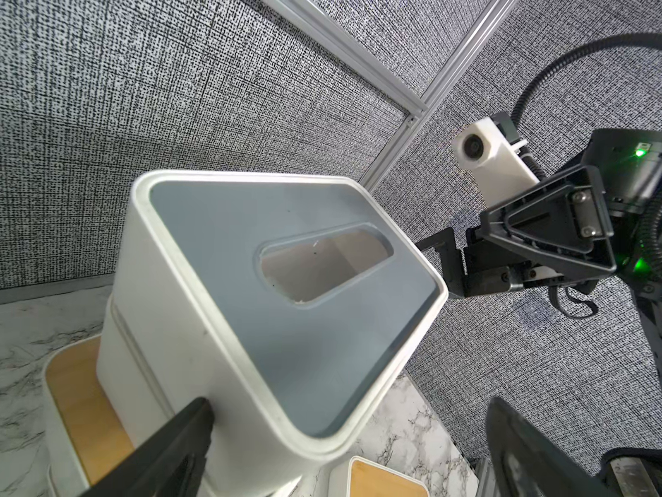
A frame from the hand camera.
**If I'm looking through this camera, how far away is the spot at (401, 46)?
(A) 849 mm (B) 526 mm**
(B)

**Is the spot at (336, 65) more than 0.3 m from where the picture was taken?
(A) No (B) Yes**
(B)

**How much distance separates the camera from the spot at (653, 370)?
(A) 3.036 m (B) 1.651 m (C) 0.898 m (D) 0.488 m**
(D)

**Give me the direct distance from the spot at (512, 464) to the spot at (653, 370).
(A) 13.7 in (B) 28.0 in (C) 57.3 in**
(B)

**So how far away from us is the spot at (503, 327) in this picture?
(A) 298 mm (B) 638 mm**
(B)

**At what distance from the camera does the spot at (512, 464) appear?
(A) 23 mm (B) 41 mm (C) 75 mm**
(C)

